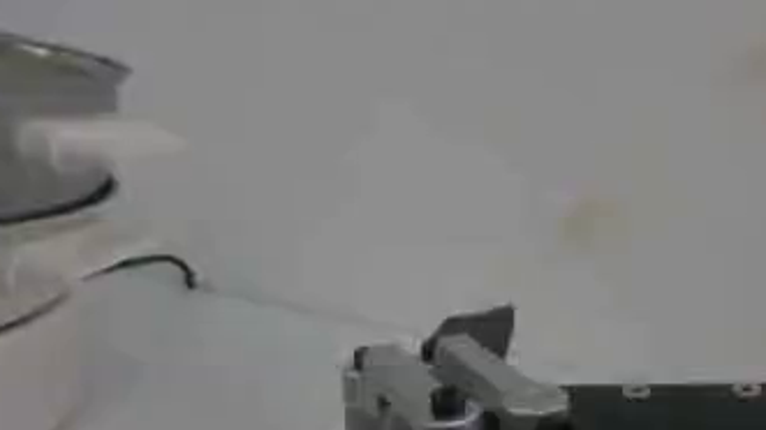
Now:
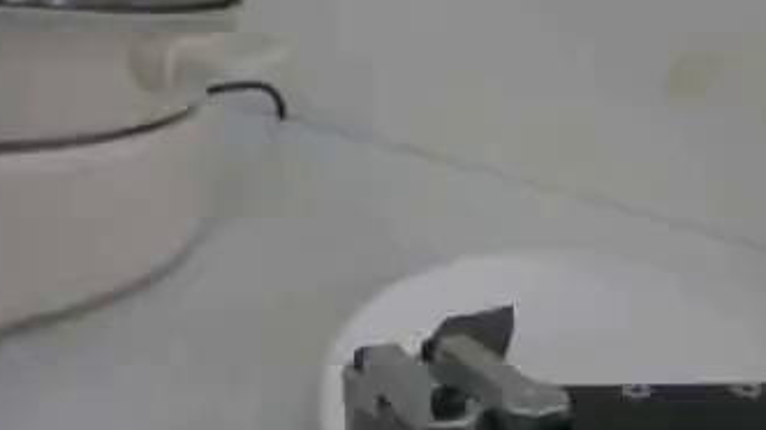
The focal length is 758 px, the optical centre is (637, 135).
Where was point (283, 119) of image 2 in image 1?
[190, 285]
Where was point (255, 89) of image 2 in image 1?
[159, 261]
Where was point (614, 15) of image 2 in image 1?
[513, 172]
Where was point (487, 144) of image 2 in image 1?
[396, 303]
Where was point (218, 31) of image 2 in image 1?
[81, 228]
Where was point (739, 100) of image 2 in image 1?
[637, 248]
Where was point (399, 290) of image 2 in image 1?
out of view
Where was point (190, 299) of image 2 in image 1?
out of view
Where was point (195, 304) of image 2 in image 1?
out of view
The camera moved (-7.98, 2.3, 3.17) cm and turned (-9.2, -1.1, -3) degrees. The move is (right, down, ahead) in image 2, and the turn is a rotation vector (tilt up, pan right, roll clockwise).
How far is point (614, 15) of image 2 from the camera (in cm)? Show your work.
In image 1: (513, 172)
Lens distortion: small
With the camera's turn undone = (513, 172) rotated by (9.2, 1.1, 3) degrees = (529, 44)
Disparity in x = 529 - 614 = -85 px
Pixels from centre = 529 - 637 = -108 px
Depth = (focal length * move right - pixels from centre * move ahead) / disparity = (758 * (-7.98) - (-108) * 3.17) / (-85) = (-6048.84 - (-342.36)) / (-85) = -5706.48 / (-85) = 67.1 cm
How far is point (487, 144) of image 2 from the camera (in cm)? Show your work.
In image 1: (396, 303)
Lens distortion: small
With the camera's turn undone = (396, 303) rotated by (9.2, 1.1, 3) degrees = (412, 166)
Disparity in x = 412 - 487 = -75 px
Pixels from centre = 412 - 637 = -225 px
Depth = (focal length * move right - pixels from centre * move ahead) / disparity = (758 * (-7.98) - (-225) * 3.17) / (-75) = (-6048.84 - (-713.25)) / (-75) = -5335.59 / (-75) = 71.1 cm
